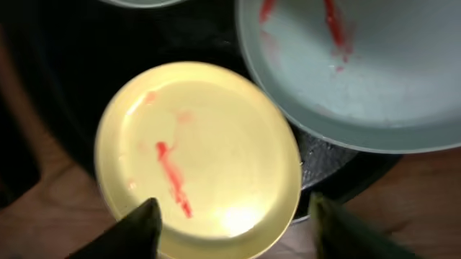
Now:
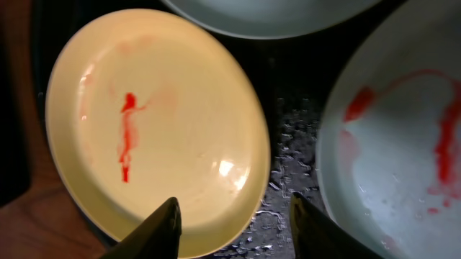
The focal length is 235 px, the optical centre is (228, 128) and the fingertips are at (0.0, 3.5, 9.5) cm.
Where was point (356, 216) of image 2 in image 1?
[291, 97]
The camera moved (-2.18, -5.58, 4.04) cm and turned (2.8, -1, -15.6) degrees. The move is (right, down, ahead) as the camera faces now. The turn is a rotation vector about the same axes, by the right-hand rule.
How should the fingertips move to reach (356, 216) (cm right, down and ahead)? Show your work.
Match in image 1: (291, 97)
Lens distortion: small
Corrected for the turn = (291, 97) rotated by (-2.8, 1, 15.6) degrees = (300, 127)
Parallax in y = 127 - 216 = -89 px
Pixels from centre = 127 - 128 = -1 px
Depth = (focal length · move down - pixels from centre · move ahead) / parallax = (235 · (-5.58) - (-1) · 4.04) / (-89) = (-1311.3 - (-4.04)) / (-89) = -1307.26 / (-89) = 14.7 cm
Right of the camera = (x - centre x) · depth / focal length = (356 - 228) · 14.7 / 235 = 8.0 cm
Down from the camera = (y - centre y) · depth / focal length = (216 - 128) · 14.7 / 235 = 5.5 cm
From the fingertips = (right, down, depth) - fingertips = (8.0, 5.5, 14.7) - (0.0, 3.5, 9.5) = (8.0, 2.0, 5.2) cm
Would closing now pinch that exact spot? no
